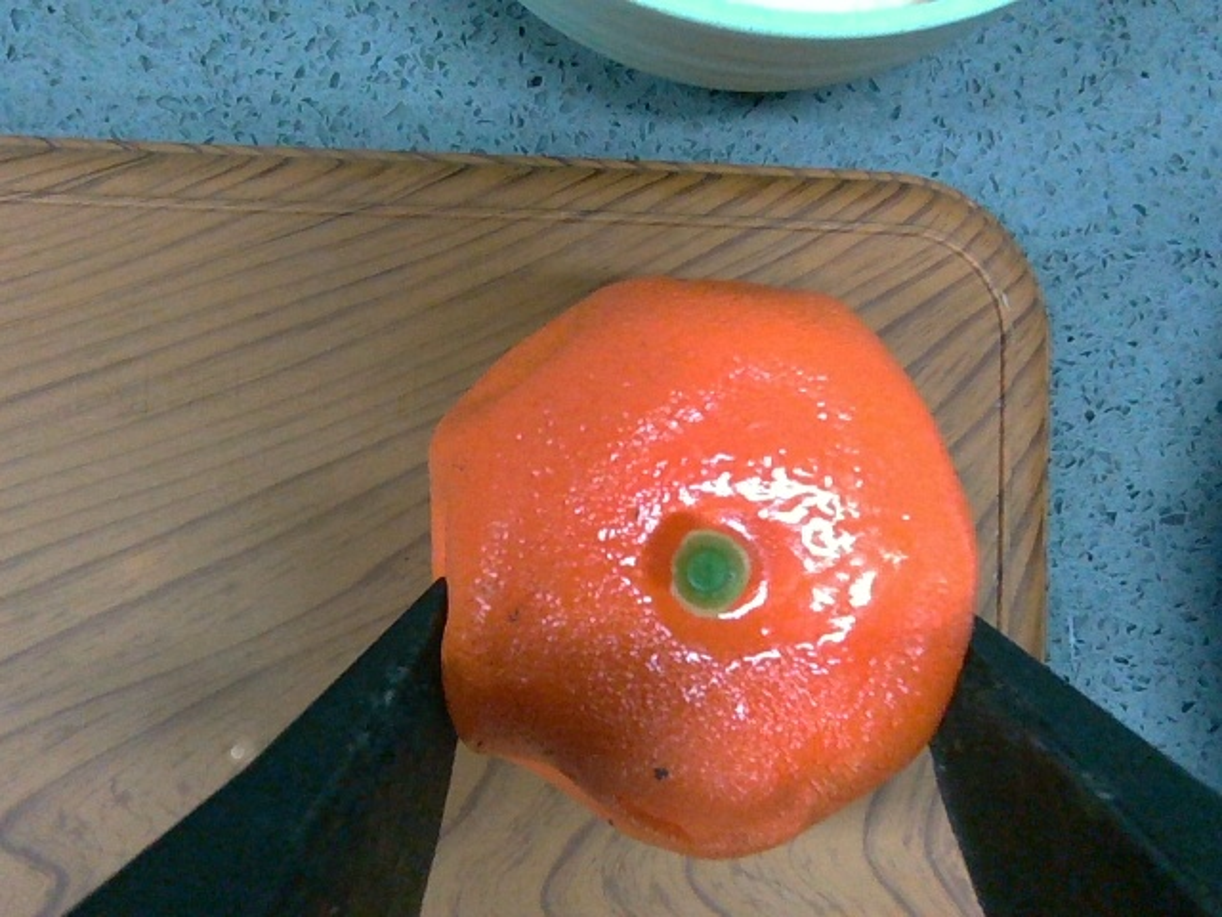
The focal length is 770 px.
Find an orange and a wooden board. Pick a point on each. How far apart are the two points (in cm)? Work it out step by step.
Orange: at (707, 549), depth ≈ 7.8 cm
Wooden board: at (243, 333), depth ≈ 13.2 cm
Gap across the image ≈ 8.1 cm
Depth gap = 13.2 - 7.8 = 5.4 cm
Distance = √(gap across the image² + depth gap²) = √(8.1² + 5.4²) = 9.7 cm
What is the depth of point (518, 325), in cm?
13.5
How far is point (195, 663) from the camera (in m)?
0.131
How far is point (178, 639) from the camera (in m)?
0.131
